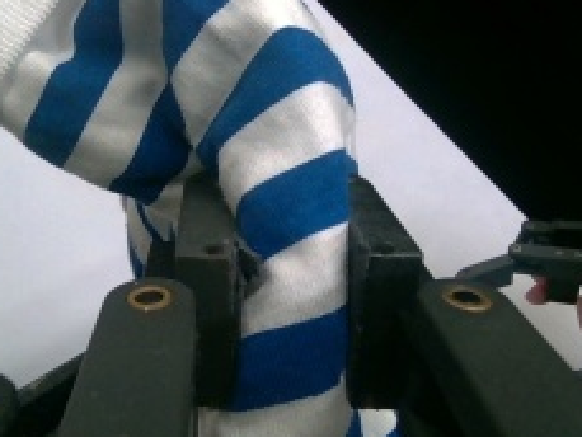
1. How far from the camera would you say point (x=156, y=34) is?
Around 9.2 cm
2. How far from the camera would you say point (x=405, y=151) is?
Around 52.5 cm
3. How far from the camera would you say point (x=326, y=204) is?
Around 8.6 cm
